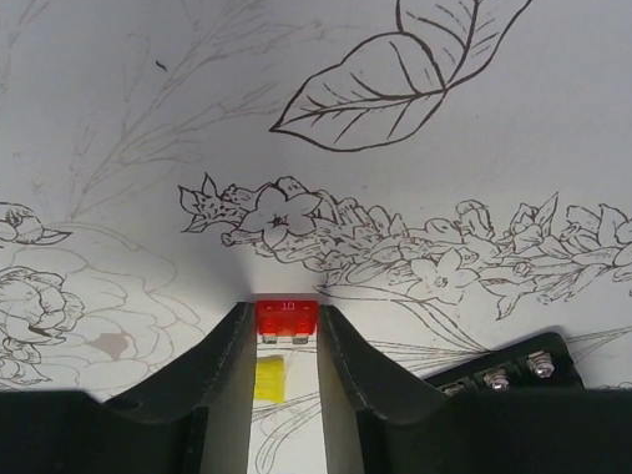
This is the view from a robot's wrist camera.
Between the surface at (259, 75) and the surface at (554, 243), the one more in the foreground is the surface at (259, 75).
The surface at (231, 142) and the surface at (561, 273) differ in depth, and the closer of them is the surface at (231, 142).
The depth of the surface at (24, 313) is 143 mm.
